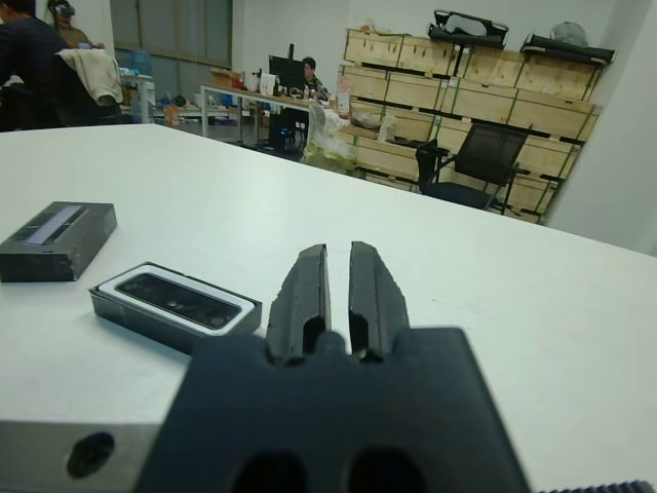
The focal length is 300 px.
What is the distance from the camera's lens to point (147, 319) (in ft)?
0.647

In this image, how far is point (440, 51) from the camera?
2.403 meters

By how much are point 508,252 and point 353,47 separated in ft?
9.478

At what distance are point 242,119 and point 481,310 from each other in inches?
170.79

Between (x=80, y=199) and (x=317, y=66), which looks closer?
(x=80, y=199)

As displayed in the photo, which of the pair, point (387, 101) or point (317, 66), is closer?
point (387, 101)

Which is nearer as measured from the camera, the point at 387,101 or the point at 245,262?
the point at 245,262

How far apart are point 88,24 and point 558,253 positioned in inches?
172.21

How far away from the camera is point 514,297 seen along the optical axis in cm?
33.5

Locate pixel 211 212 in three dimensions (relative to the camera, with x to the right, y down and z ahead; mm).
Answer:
(-169, -68, 404)

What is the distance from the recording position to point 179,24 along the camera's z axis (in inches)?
146.51

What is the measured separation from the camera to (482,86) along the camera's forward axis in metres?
2.295

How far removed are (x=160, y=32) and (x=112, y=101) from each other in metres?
2.846

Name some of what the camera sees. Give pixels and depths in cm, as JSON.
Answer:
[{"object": "black chair", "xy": [477, 165], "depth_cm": 222.7}]

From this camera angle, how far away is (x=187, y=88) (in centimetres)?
405.9

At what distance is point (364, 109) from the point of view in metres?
2.766

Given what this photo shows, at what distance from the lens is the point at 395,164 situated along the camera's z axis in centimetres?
258.6

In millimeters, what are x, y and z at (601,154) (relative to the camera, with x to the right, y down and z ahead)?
(1769, -736, 2027)
